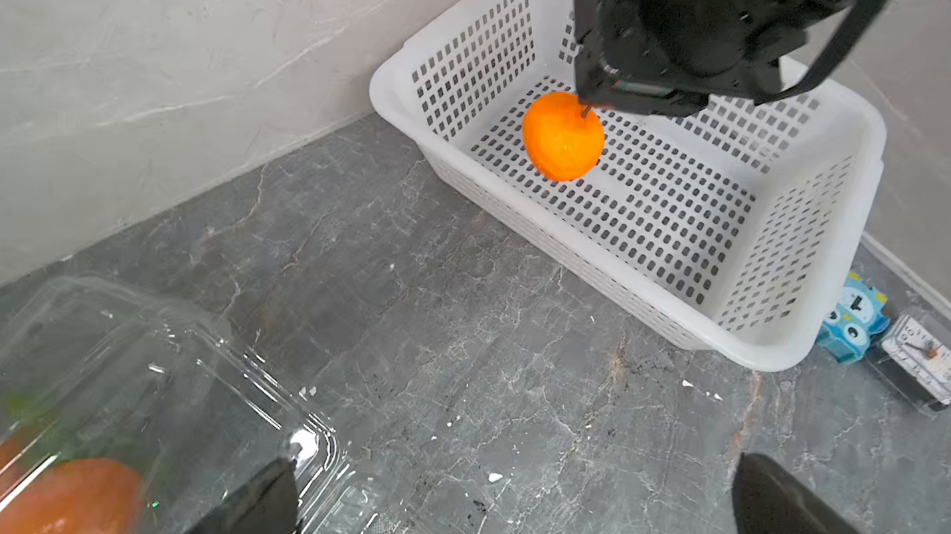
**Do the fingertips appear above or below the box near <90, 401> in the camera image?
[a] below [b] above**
[a]

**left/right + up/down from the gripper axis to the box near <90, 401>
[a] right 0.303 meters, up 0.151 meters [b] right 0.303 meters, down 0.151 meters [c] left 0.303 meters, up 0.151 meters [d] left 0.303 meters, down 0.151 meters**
[d]

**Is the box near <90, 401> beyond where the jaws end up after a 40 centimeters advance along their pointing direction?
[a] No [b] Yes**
[a]

